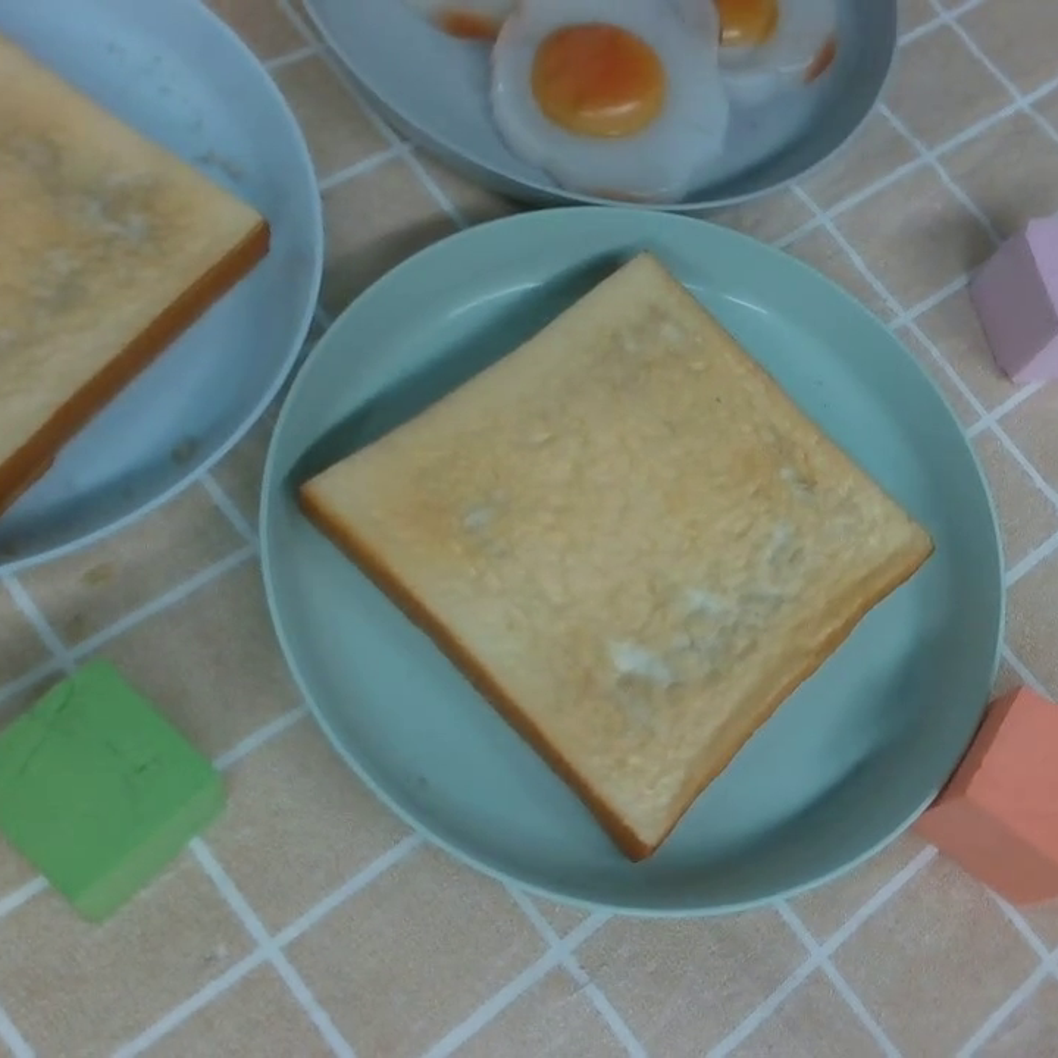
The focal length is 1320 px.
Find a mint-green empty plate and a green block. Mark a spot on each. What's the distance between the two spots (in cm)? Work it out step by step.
Mint-green empty plate: at (919, 441), depth ≈ 36.7 cm
Green block: at (90, 786), depth ≈ 25.5 cm
Difference in the image plane ≈ 19.3 cm
Depth difference = 36.7 − 25.5 = 11.2 cm
Straight-line distance = √(difference in the image plane² + depth difference²) = √(19.3² + 11.2²) = 22.3 cm
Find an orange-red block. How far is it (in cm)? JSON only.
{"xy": [1024, 794], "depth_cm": 30.8}
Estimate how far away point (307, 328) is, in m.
0.320
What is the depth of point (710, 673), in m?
0.315
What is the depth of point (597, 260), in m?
0.362
